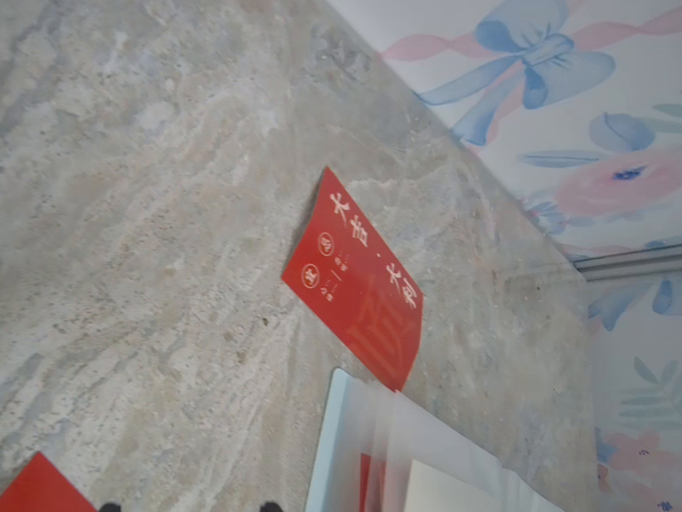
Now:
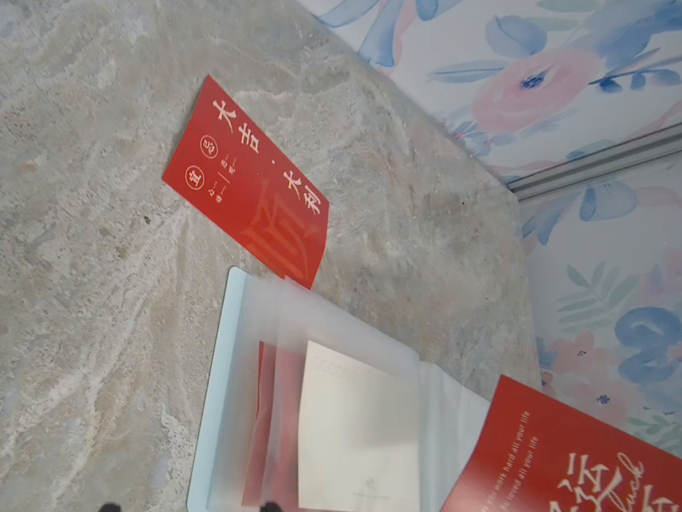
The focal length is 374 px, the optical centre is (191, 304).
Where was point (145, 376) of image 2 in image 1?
[254, 490]
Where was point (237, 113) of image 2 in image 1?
[350, 205]
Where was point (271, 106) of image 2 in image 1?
[378, 195]
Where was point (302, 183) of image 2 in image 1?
[401, 276]
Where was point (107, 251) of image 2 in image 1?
[229, 357]
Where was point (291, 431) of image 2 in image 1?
out of view
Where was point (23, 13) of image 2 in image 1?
[174, 111]
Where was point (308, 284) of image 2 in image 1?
[401, 383]
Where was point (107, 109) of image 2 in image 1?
[238, 206]
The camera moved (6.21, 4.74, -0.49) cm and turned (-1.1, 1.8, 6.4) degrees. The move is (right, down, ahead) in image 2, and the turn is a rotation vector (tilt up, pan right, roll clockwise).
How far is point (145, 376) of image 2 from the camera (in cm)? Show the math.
Match in image 1: (254, 490)
Lens distortion: small, but non-square pixels can throw off triangulation
Estimated depth ≈ 20.6 cm
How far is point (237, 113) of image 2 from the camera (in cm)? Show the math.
Match in image 1: (350, 205)
Lens distortion: small, but non-square pixels can throw off triangulation
Estimated depth ≈ 27.3 cm
